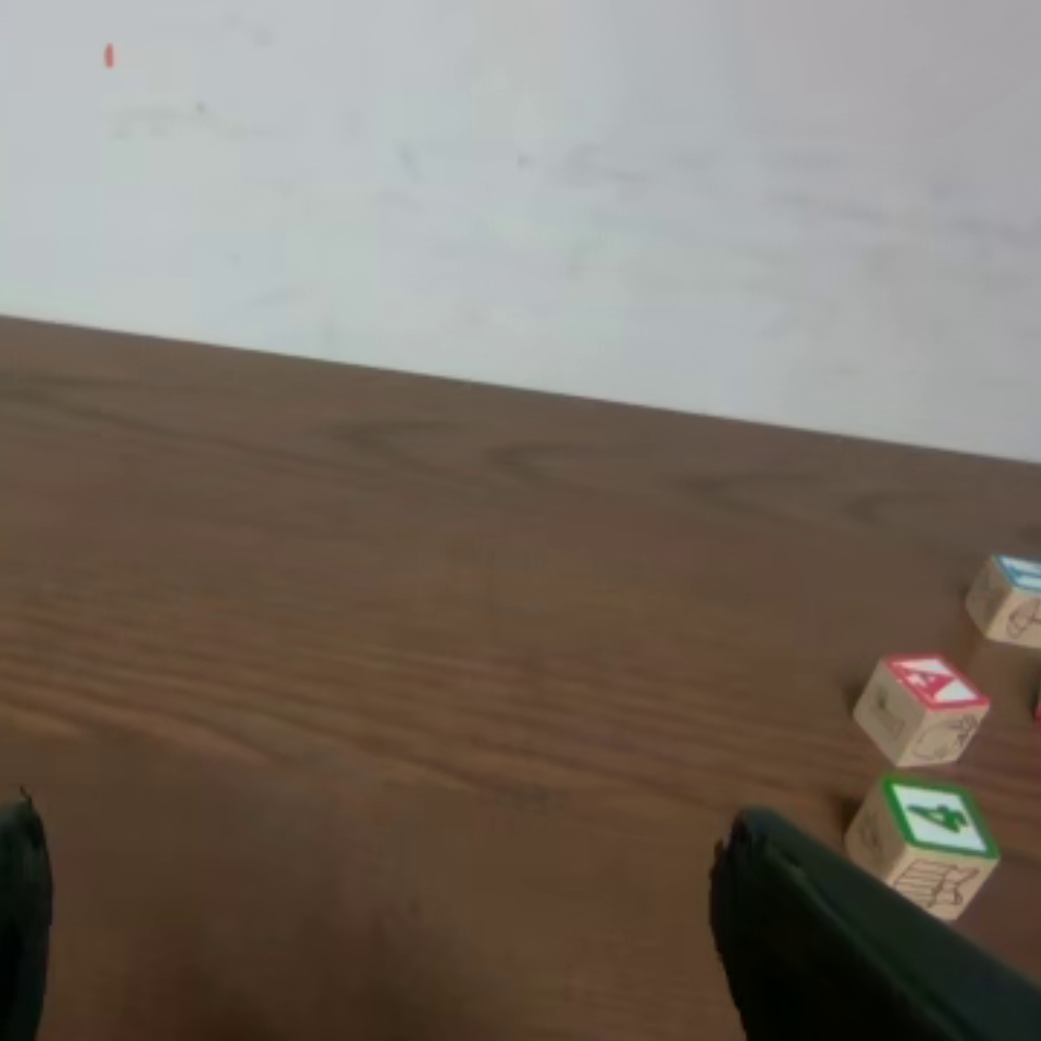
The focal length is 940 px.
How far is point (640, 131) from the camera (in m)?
0.525
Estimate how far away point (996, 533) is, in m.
0.524
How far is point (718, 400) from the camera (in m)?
0.605
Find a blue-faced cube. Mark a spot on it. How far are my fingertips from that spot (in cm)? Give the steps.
Where the fingertips would meet: pixel (376, 854), depth ≈ 9.5 cm
Blue-faced cube: pixel (1025, 597), depth ≈ 41.9 cm
Forward = object depth - fingertip depth = 41.9 - 9.5 = 32.4 cm
Right of the fingertips ≈ 28.8 cm
Down from the fingertips ≈ 0.0 cm
Distance = √(forward² + right² + down²) = √(32.4² + 28.8² + 0.0²) = 43.3 cm
